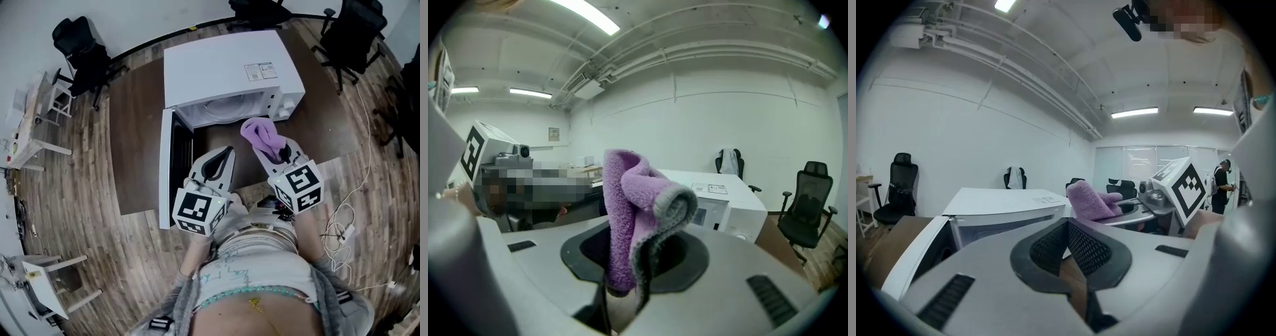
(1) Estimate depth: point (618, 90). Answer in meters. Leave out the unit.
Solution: 2.4
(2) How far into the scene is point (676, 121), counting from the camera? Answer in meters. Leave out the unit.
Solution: 1.8
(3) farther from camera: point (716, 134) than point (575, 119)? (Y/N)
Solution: N.
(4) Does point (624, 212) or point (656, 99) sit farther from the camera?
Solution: point (656, 99)
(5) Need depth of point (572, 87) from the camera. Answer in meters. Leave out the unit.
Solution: 2.1
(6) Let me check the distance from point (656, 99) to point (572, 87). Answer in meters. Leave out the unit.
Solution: 2.3
